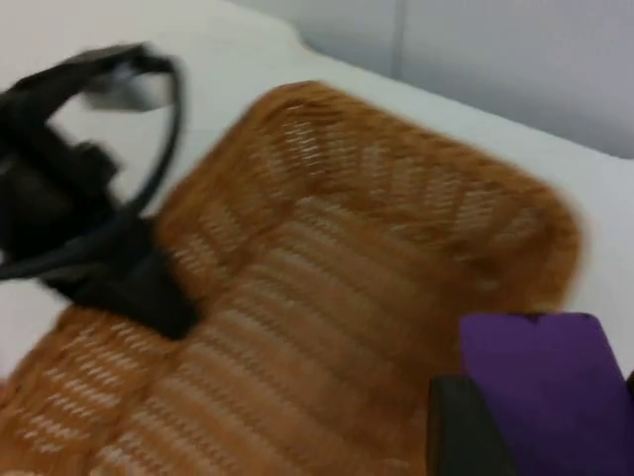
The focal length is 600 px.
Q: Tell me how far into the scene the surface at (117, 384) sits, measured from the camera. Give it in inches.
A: ~16.0 in
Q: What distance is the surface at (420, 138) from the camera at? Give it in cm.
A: ~44.1 cm
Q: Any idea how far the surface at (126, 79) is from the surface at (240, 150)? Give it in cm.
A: ~13.4 cm
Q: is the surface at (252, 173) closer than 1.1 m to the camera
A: Yep
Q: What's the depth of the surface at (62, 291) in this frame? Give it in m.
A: ~0.292 m
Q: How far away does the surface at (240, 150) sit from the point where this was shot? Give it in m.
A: ~0.451 m
